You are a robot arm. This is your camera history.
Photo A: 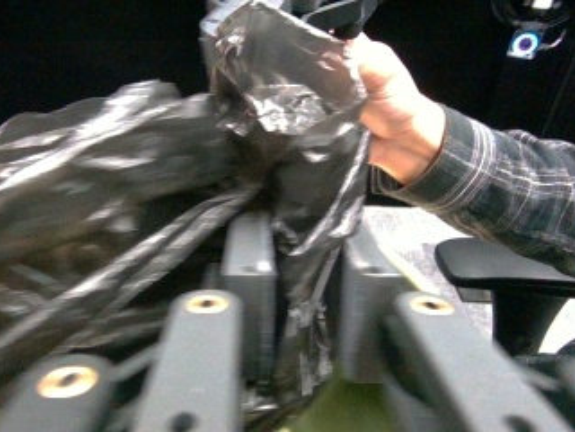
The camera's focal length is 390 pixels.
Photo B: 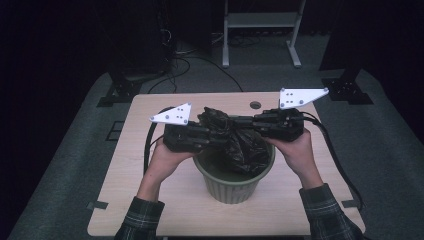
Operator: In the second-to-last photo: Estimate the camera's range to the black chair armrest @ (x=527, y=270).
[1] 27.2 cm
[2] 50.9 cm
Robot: [2]
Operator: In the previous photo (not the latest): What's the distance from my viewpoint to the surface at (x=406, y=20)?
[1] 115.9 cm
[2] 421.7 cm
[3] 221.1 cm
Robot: [1]
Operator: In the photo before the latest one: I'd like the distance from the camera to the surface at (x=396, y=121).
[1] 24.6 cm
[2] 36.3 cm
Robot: [1]
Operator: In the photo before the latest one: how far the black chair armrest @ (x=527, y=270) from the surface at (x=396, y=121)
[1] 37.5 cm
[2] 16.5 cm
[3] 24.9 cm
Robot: [1]
